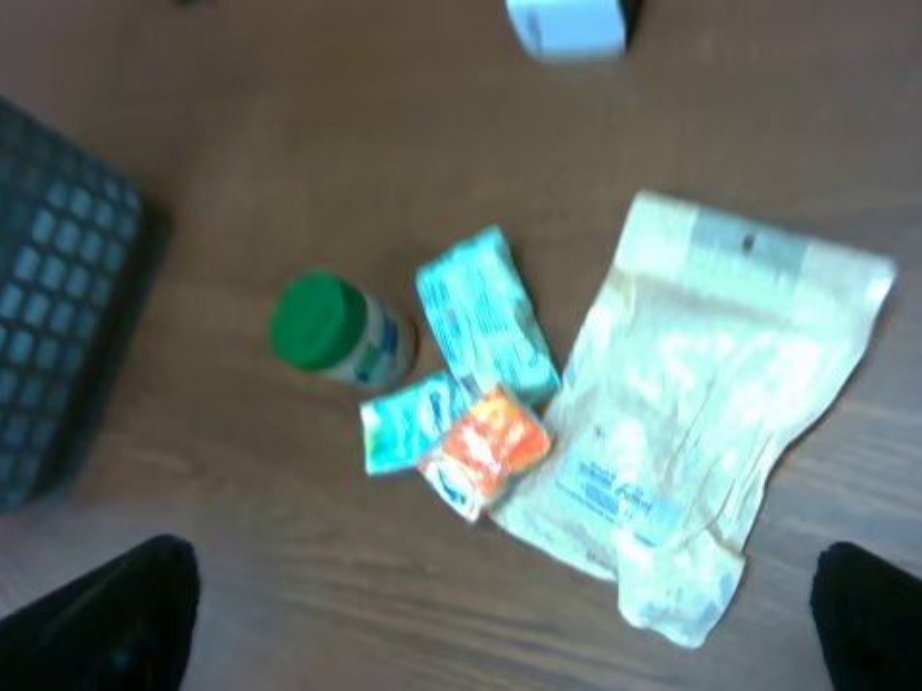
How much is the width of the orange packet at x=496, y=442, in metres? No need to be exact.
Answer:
~0.04 m
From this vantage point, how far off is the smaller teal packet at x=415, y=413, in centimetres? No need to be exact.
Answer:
~42 cm
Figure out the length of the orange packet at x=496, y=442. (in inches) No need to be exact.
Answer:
~3 in
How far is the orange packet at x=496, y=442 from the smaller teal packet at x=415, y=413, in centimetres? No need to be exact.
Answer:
~8 cm
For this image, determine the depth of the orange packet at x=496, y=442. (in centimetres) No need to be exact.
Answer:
~37 cm
